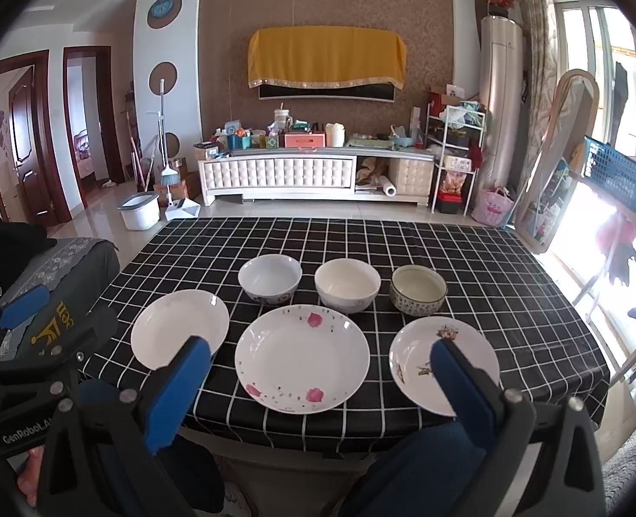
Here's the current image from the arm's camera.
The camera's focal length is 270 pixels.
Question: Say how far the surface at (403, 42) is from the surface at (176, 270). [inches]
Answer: 82.6 in

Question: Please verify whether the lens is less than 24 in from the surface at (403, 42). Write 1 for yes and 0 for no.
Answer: 0

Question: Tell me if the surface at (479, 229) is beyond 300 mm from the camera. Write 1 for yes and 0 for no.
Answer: 1

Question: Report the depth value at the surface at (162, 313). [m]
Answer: 0.407 m

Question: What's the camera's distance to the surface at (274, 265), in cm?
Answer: 49.7 cm

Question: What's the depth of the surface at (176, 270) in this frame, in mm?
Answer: 546 mm

